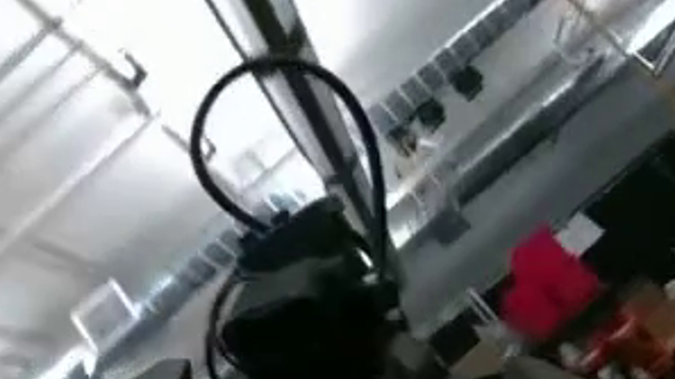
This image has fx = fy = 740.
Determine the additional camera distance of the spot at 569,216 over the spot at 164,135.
3.7 ft

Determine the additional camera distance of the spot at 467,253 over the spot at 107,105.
5.4 ft

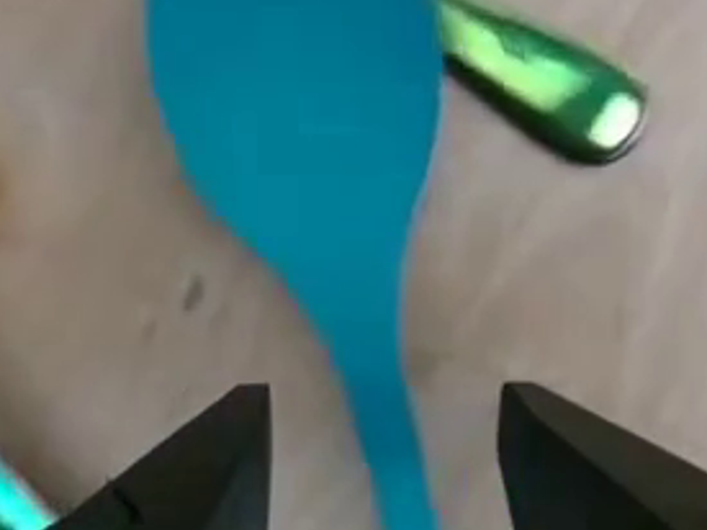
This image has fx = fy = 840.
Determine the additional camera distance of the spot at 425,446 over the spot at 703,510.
0.2 ft

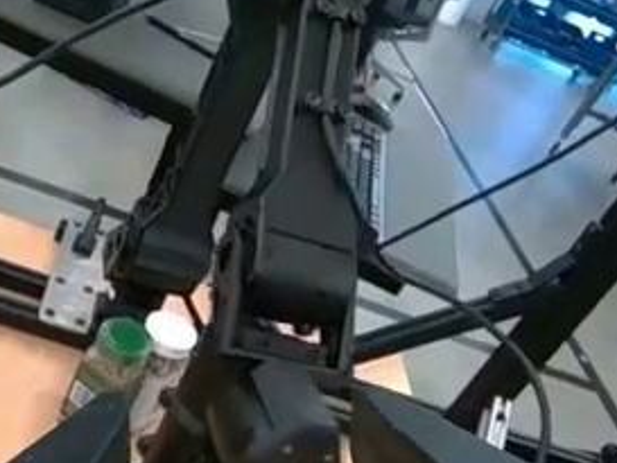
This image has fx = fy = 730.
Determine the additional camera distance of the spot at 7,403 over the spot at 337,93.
0.4 ft

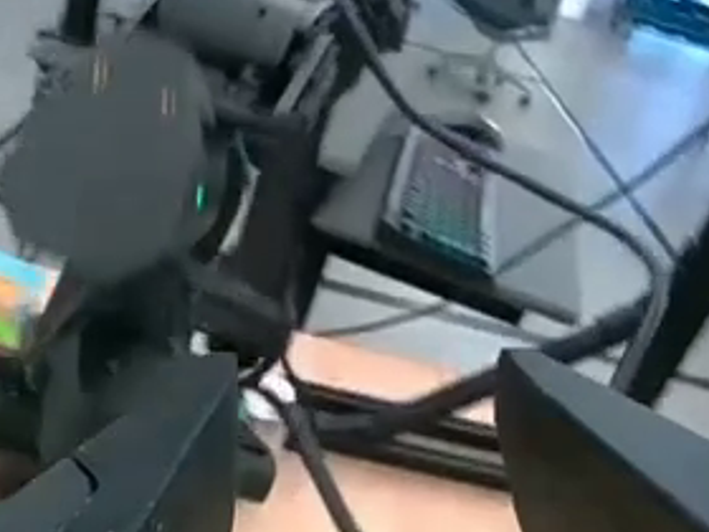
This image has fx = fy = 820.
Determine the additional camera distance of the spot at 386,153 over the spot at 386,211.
0.6 ft

